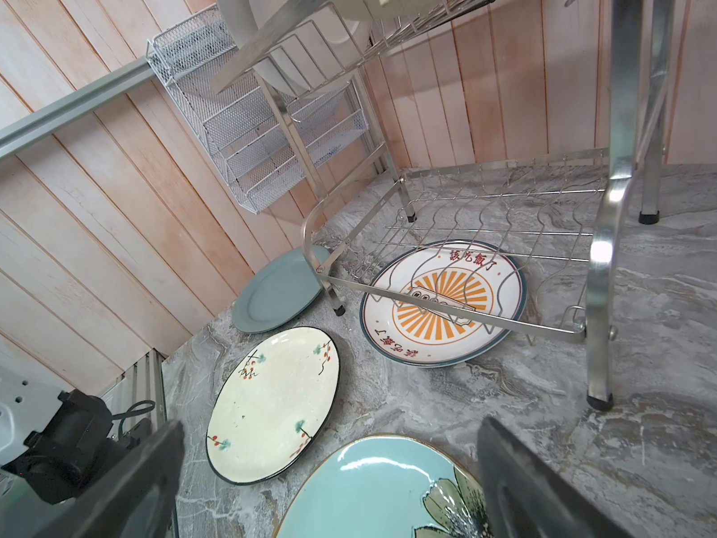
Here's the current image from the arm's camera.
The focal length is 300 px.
In camera coordinates, the surface at (615, 150) has a depth of 20.3 cm.
Out of the surface at (574, 20) and the surface at (622, 495), closest to the camera is the surface at (622, 495).
Looking through the camera, the surface at (84, 184) is about 53.3 cm away.
In this image, the depth of the surface at (687, 323) is roughly 28.7 cm.
Between the surface at (447, 482) and the surface at (511, 378), the more distant from the lens is the surface at (511, 378).
Measured in 3D, the distance from the surface at (84, 184) to the surface at (511, 378) is 75.5 cm.
